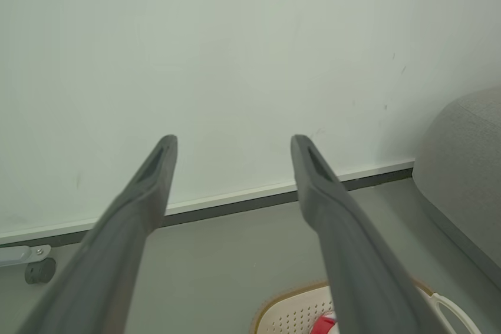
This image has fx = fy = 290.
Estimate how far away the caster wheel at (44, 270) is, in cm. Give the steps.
True span: about 6.1 cm
Opposite edges: (25, 272), (55, 269)
Span in the image = sqrt((55 - 25)^2 + (272 - 269)^2) = 30 px
Depth = focal length * true span / span in the image = 290 * 6.1 / 30 = 59.0 cm
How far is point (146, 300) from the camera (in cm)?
59.5
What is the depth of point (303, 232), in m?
0.698
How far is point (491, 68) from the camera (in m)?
0.688
